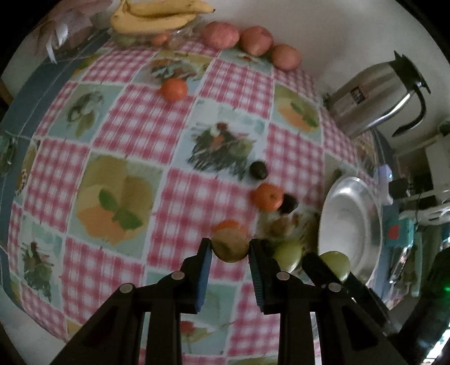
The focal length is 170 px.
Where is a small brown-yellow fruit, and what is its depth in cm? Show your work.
Position in the image: (231, 245)
Opposite edges: (212, 245), (249, 245)
Span in the image = 249 - 212 = 37 px
True span ~ 2.5 cm
Depth = focal length * true span / span in the image = 170 * 2.5 / 37 = 11.5 cm
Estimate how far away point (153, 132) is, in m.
0.20
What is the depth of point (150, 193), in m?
0.19
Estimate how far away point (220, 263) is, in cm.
19.9
